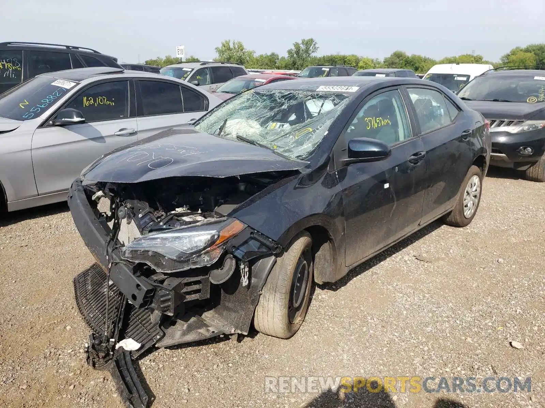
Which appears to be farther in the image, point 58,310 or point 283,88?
point 283,88

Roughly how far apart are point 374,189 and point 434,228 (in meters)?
2.12

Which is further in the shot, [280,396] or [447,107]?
[447,107]

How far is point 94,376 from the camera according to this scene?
2.64m

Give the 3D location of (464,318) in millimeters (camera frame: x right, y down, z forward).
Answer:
(1484, 890, 3363)

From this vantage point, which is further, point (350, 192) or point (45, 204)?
point (45, 204)

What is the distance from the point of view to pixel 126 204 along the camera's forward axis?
2901mm

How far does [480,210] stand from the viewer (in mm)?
5745

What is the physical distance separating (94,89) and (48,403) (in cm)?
397

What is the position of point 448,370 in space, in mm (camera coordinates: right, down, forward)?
(1136, 1079, 2809)

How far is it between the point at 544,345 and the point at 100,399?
2948mm

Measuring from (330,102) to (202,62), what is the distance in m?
11.4

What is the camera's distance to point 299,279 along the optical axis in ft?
9.74

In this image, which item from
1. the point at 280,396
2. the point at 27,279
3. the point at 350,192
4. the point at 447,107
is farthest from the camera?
the point at 447,107

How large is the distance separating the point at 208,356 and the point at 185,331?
321 mm

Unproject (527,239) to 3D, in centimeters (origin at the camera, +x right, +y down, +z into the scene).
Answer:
(285, 40, 485)

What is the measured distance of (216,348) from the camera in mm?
2944

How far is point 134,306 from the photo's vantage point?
9.09 feet

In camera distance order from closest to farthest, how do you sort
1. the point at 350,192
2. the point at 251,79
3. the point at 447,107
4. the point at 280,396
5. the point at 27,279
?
the point at 280,396, the point at 350,192, the point at 27,279, the point at 447,107, the point at 251,79

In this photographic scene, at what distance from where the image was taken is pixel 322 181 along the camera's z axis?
9.76 ft

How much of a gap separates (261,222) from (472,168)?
3.20 metres

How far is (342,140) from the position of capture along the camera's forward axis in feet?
10.4

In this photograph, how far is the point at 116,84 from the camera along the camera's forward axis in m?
5.58
